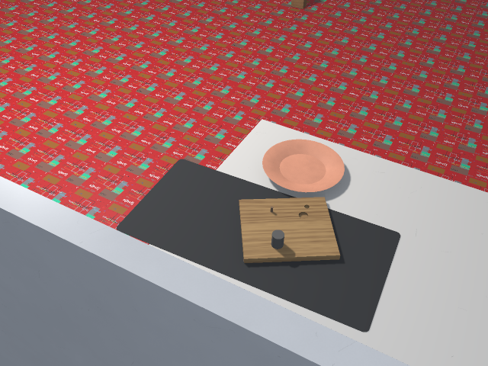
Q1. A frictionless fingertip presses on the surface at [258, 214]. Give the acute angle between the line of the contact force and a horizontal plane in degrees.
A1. Approx. 90°

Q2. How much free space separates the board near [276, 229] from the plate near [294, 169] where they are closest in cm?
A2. Approx. 1.2 cm

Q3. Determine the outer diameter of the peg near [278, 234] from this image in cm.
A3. Approx. 2.4 cm

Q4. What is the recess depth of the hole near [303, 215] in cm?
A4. Approx. 0.5 cm

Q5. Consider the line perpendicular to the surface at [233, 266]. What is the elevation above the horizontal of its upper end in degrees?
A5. Approx. 90°

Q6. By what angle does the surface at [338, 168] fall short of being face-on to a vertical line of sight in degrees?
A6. Approx. 17°

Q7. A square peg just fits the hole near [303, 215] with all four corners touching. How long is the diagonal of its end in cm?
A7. Approx. 2.0 cm

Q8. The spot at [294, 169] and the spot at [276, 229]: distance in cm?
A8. Approx. 23.3 cm

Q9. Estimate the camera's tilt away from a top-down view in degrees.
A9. Approx. 48°

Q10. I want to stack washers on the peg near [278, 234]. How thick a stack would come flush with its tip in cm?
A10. Approx. 2.9 cm

